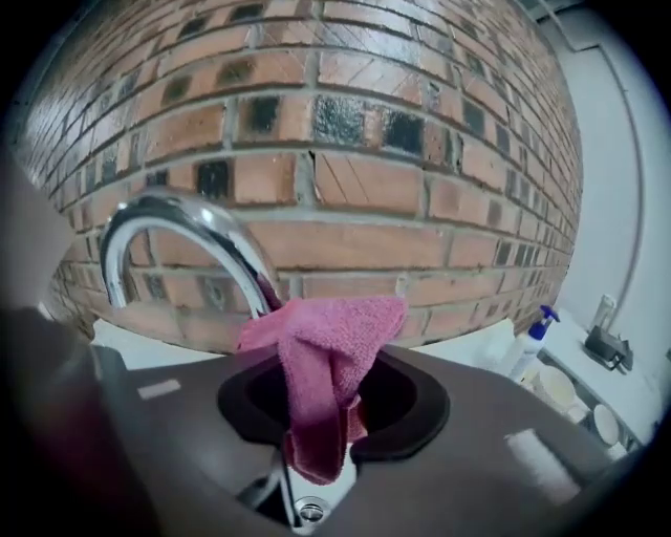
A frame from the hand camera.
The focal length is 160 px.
Query: camera to the spot at (258, 131) longer than camera to the spot at (253, 293)? Return JSON.
Result: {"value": true}
Query: camera to the spot at (315, 198) longer than camera to the spot at (298, 265)? Return JSON.
Result: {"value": false}
Query: What's the distance to the spot at (249, 140) from the camera position in cm? No need to be exact. Return JSON.
Result: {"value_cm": 11}
Query: Could you work out the distance between the spot at (249, 140) and the spot at (298, 265) in cm? No need to be exact. Return JSON.
Result: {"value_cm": 13}
